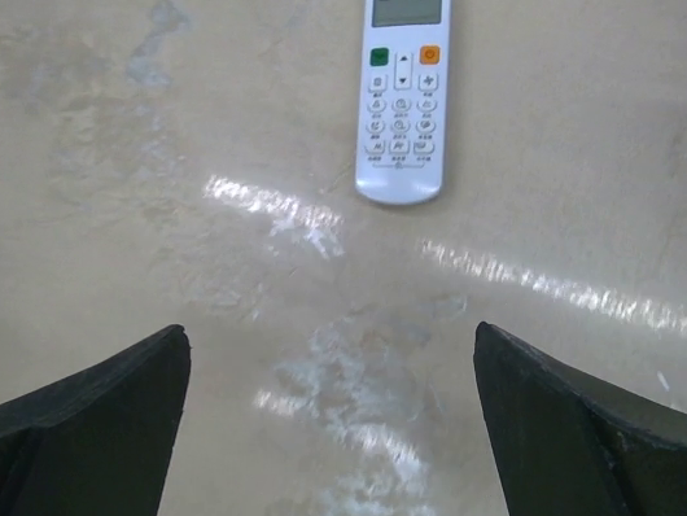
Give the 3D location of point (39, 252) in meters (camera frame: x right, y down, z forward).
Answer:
(-0.197, -0.004, 0.325)

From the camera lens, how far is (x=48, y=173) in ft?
1.076

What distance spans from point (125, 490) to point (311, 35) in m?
0.270

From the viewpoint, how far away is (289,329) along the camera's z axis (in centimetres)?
29.3

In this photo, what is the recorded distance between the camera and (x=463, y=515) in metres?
0.269

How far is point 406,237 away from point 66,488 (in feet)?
0.739

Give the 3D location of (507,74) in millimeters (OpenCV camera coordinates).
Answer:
(89, -100, 282)

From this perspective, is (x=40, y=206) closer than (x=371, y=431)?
No

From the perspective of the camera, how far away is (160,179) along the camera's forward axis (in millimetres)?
314

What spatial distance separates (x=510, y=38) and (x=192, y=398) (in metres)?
0.274

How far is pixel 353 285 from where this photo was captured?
0.288 meters

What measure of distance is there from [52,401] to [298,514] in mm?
233

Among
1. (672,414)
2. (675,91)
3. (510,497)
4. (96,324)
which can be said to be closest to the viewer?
(672,414)

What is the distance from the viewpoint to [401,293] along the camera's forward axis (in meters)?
0.283

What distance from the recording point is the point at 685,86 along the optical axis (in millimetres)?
265

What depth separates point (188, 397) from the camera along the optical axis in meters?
0.301

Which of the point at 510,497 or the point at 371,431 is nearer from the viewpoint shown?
the point at 510,497

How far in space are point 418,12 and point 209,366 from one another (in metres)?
0.229

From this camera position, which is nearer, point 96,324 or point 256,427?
point 256,427

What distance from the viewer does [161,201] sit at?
1.025ft

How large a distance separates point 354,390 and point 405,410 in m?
0.030

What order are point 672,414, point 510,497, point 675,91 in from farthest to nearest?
point 675,91 → point 510,497 → point 672,414

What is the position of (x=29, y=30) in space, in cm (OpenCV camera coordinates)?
(-21.0, -15.2, 33.8)
